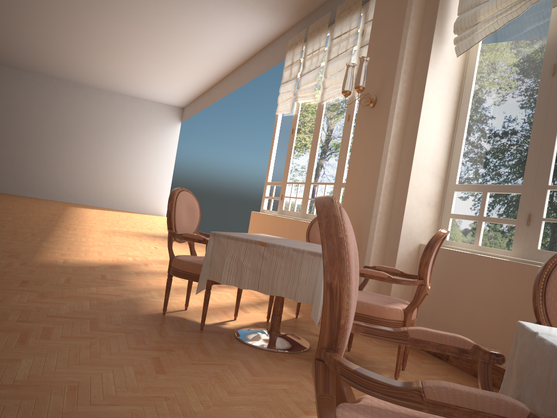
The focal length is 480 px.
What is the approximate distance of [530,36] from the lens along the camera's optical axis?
134 inches

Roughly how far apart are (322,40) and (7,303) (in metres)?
5.14

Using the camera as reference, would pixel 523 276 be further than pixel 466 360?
No

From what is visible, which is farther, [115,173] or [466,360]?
[115,173]

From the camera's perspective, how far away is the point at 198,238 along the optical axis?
327 centimetres

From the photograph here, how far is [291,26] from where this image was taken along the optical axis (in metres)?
8.19

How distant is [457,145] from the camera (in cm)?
389

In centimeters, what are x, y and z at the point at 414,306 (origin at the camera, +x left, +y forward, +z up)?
(-78, 279, -53)

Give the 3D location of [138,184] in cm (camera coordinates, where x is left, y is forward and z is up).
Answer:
(495, 1712, 107)

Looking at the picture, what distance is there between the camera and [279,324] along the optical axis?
3.25m

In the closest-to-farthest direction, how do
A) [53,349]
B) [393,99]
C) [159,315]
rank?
[53,349] < [159,315] < [393,99]

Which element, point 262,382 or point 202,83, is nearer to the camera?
point 262,382

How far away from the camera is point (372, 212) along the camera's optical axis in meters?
3.98

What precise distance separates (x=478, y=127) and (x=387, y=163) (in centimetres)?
74

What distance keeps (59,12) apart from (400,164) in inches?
329

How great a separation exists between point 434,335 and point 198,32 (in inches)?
357

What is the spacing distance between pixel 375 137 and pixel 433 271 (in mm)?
1223

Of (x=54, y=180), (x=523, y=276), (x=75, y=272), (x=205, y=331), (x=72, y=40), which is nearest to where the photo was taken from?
(x=523, y=276)

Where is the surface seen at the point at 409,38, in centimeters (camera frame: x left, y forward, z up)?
(-108, 395, 145)

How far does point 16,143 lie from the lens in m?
15.6

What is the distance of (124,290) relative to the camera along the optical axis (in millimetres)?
4086

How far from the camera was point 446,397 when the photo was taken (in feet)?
2.71

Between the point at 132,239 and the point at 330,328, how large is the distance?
303 inches
